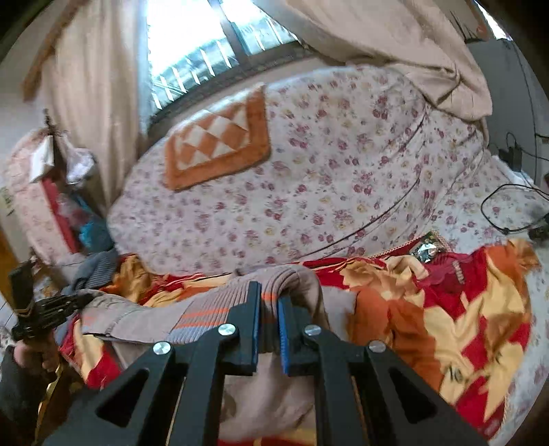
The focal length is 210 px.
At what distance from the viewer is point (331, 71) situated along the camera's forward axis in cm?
46.5

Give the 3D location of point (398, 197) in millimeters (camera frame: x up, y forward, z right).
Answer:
(92, 448, 334)

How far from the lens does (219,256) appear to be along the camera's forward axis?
64.0cm

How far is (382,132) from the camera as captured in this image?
45.8 centimetres

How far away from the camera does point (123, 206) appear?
83.2 cm

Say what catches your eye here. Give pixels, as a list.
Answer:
- ribbing (220, 309)

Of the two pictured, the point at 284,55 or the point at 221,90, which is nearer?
the point at 284,55

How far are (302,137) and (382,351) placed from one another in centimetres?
56.2

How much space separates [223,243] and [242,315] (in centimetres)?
55.2

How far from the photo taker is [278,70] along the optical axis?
2.333 ft

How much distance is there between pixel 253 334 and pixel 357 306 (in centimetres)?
31.2

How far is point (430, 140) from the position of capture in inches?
15.86

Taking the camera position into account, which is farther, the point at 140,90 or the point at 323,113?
the point at 140,90

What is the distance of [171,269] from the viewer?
2.377ft

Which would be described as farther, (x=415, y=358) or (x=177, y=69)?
(x=177, y=69)

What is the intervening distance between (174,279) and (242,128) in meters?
0.567

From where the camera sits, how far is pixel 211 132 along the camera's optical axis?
596mm

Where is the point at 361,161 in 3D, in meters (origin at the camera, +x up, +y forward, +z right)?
(0.198, 0.506, 0.260)
